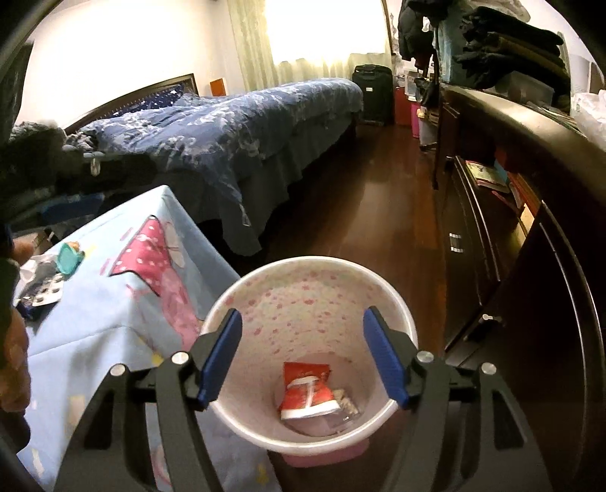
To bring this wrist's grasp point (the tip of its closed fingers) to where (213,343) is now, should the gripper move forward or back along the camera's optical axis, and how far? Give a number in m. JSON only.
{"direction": "back", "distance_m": 0.047}

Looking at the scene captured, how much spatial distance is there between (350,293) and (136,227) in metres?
0.306

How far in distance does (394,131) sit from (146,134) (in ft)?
7.403

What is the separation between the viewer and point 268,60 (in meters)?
2.358

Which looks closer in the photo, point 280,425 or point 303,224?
point 280,425

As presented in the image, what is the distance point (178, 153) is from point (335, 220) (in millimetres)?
720

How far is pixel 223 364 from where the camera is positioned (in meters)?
0.082

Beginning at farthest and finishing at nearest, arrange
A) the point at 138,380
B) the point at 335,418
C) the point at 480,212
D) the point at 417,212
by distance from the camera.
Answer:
1. the point at 417,212
2. the point at 480,212
3. the point at 335,418
4. the point at 138,380

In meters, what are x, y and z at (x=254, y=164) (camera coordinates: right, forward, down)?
(-0.144, 0.639, -0.255)

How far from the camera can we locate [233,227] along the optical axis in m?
0.690

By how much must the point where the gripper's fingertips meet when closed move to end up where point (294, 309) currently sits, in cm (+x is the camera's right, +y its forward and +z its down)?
(-1.5, 20.8, 4.8)

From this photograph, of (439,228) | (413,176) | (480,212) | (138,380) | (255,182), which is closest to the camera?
(138,380)

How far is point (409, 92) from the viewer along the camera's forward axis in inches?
64.78

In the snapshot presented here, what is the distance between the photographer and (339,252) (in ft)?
2.915

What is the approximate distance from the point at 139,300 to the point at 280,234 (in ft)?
2.749

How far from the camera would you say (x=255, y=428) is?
0.167m

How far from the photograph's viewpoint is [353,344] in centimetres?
35.7

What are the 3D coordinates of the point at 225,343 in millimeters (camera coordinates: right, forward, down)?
(-33, 88, 38)

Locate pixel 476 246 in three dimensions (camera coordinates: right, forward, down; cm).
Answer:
(37.3, 40.3, -1.1)

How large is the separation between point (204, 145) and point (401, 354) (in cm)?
58.7

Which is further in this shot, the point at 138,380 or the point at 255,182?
the point at 255,182

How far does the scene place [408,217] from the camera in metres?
0.999

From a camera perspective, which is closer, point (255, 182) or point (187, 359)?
point (187, 359)

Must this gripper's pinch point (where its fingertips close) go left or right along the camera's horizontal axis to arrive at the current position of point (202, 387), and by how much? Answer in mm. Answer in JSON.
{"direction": "left", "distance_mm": 34}

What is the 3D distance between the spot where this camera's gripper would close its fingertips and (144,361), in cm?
14.4

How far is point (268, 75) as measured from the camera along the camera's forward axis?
8.285 ft

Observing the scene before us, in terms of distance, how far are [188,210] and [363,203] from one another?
81.1 centimetres
